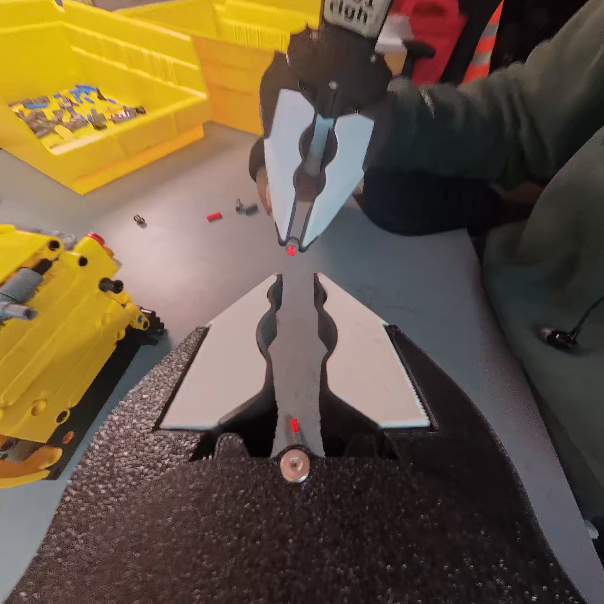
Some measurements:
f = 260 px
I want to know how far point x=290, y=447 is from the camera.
Approximately 152 mm.
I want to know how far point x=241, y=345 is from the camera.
Approximately 87 mm.
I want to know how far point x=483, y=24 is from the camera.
Approximately 850 mm.
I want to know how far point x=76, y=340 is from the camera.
Approximately 129 mm.
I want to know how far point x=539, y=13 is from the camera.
Approximately 2090 mm.
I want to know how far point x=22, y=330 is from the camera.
Approximately 98 mm.
